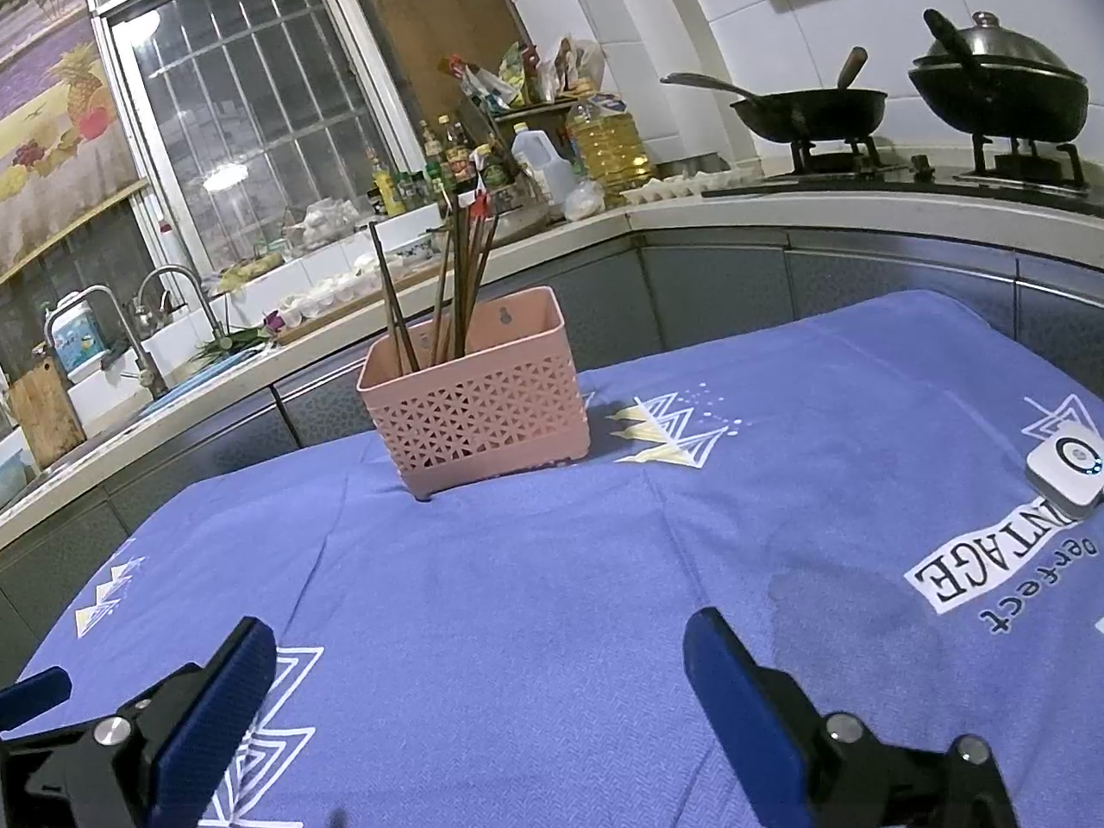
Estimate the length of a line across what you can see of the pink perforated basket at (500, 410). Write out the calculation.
True size ~ 15.8 cm
Edges: (372, 420), (574, 367)
Size in pixels = sqrt((574 - 372)**2 + (420 - 367)**2) = 209 px
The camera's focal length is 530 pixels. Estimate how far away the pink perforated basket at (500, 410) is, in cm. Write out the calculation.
Depth = focal length * true size / size in pixels = 530 * 15.8 / 209 = 40.1 cm
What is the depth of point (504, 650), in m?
0.274
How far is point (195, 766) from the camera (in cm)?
7.5
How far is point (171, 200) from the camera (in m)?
1.179
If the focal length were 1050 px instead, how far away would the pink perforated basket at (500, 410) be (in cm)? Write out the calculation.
Depth = focal length * true size / size in pixels = 1050 * 15.8 / 209 = 79.4 cm
